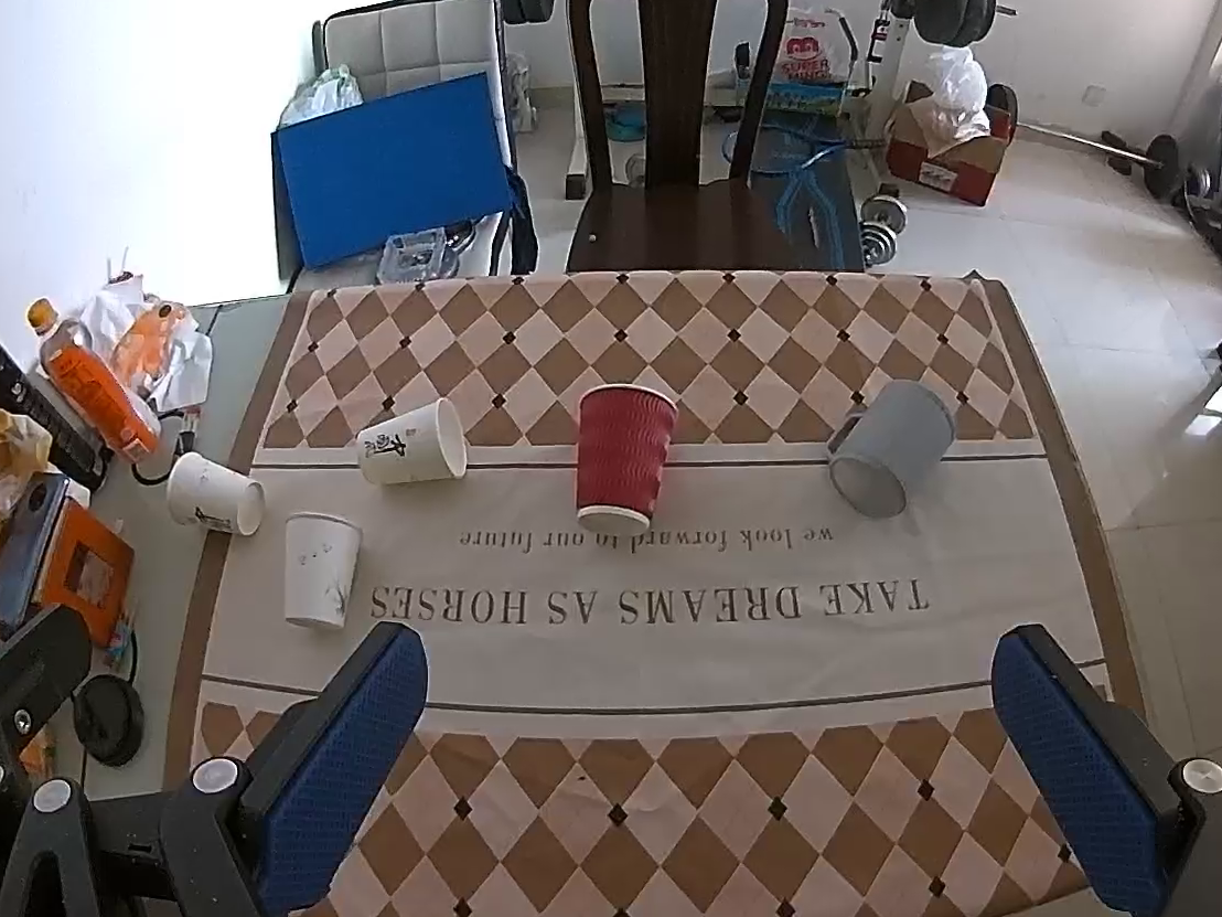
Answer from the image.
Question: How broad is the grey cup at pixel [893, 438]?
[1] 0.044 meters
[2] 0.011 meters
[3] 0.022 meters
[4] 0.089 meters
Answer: [4] 0.089 meters

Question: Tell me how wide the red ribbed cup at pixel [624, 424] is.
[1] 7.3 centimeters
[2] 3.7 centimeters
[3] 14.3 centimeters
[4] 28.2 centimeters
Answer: [1] 7.3 centimeters

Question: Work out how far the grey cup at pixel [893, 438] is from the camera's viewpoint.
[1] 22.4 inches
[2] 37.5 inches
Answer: [1] 22.4 inches

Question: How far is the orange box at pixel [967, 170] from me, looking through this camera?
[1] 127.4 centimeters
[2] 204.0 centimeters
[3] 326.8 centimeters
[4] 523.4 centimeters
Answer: [2] 204.0 centimeters

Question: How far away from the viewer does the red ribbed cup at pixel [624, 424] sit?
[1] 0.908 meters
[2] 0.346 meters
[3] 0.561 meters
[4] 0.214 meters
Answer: [3] 0.561 meters

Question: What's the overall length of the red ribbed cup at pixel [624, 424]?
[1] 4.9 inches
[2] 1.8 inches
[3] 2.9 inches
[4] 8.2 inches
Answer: [1] 4.9 inches

